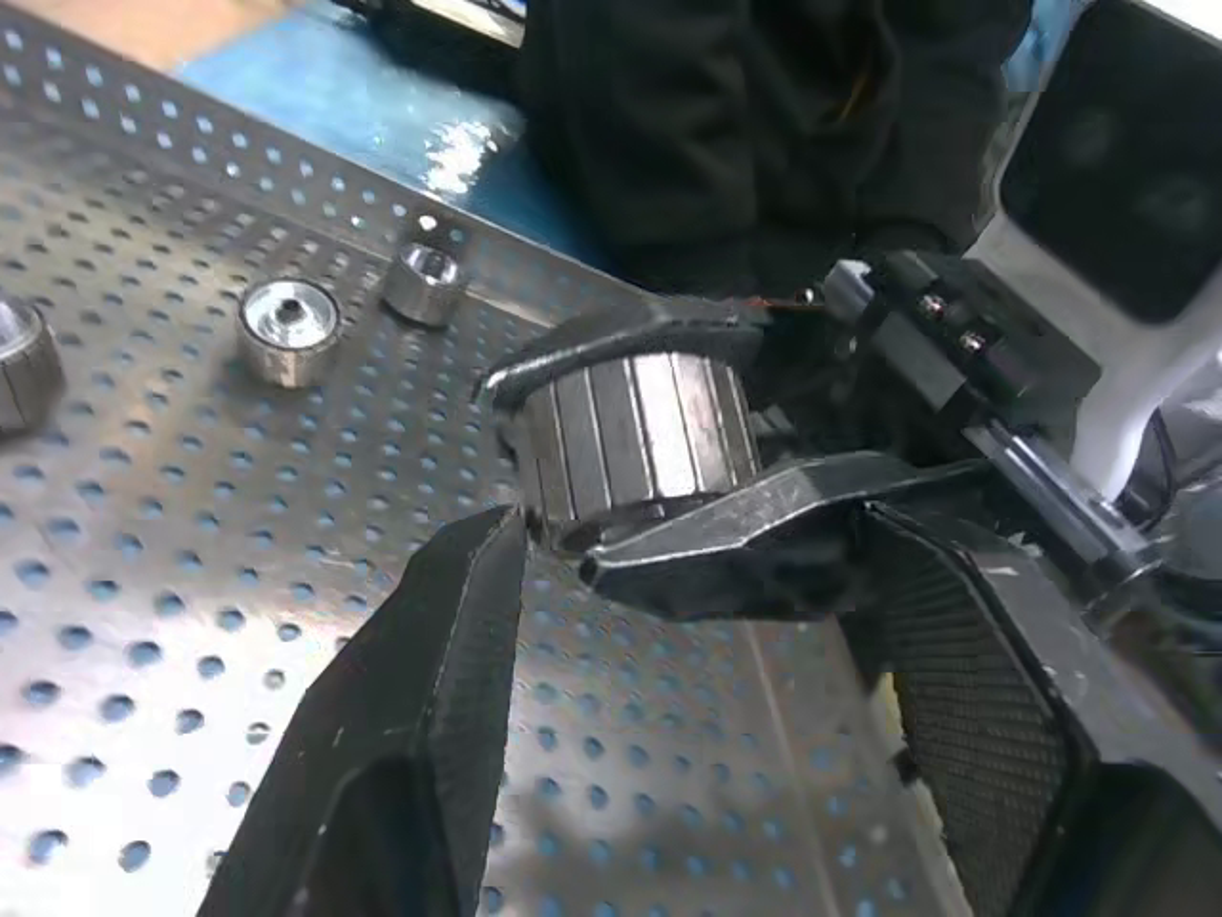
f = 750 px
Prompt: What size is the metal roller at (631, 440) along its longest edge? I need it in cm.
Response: 3.9cm.

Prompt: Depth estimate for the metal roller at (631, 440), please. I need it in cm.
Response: 11.5cm.

